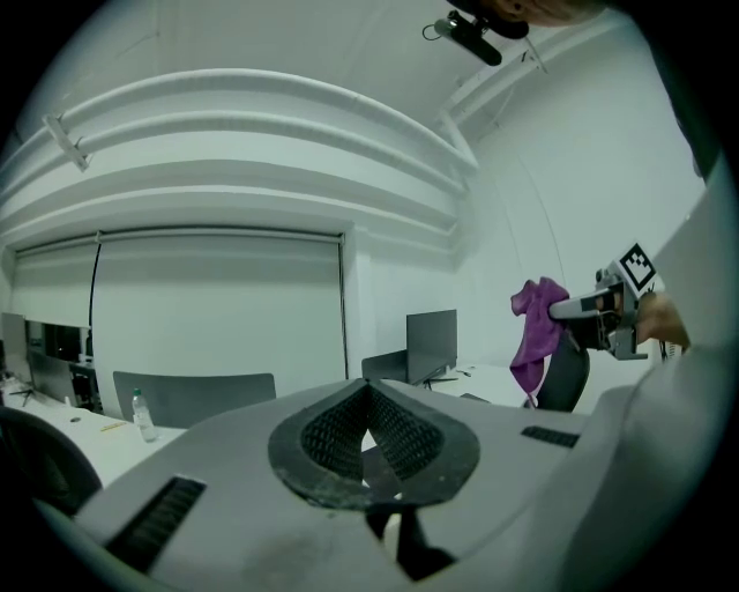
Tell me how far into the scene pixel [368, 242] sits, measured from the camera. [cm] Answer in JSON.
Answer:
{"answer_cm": 104.2}
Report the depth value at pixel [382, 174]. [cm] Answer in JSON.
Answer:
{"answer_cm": 105.5}
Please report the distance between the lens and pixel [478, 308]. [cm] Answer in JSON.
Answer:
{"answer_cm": 133.7}
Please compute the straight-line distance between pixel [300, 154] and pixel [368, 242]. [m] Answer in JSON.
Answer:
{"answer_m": 0.658}
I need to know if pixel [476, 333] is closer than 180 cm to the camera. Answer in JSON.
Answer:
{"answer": true}
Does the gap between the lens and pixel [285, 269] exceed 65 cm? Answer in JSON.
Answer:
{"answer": true}
